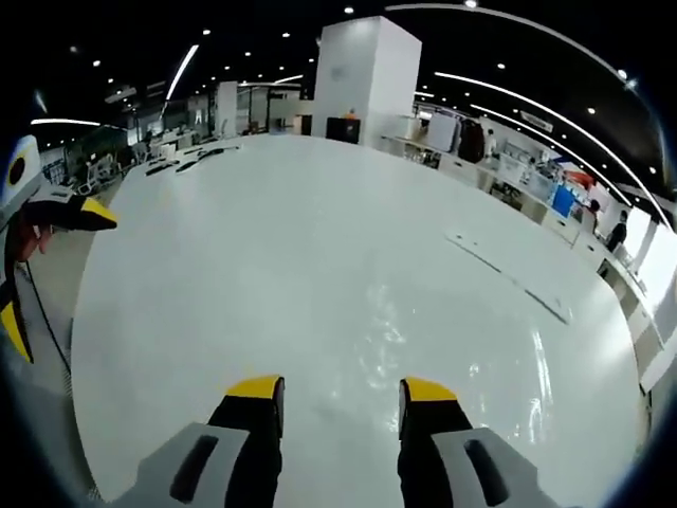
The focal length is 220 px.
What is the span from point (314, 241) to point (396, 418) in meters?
0.24

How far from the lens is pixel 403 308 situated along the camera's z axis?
233 millimetres

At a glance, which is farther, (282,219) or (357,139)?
(357,139)

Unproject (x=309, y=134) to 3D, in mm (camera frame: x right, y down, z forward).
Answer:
(-444, -2037, 2823)

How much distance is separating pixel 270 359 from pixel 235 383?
37 mm

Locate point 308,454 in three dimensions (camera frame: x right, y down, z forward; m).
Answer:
(-0.021, 0.125, 0.115)

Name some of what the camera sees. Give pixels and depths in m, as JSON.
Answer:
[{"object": "table", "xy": [212, 275], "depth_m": 0.235}]

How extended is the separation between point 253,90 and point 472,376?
22.948ft

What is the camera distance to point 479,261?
329 mm

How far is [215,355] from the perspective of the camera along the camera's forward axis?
163 millimetres

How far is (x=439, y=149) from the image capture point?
1.86 m

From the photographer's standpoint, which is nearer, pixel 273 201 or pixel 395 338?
pixel 395 338

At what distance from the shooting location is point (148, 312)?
0.18 meters

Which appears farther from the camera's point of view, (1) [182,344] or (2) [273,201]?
(2) [273,201]

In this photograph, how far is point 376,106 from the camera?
1997 mm

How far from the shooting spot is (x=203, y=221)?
0.33m

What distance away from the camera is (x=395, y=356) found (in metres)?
0.19

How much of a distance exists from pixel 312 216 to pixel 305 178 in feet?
0.75
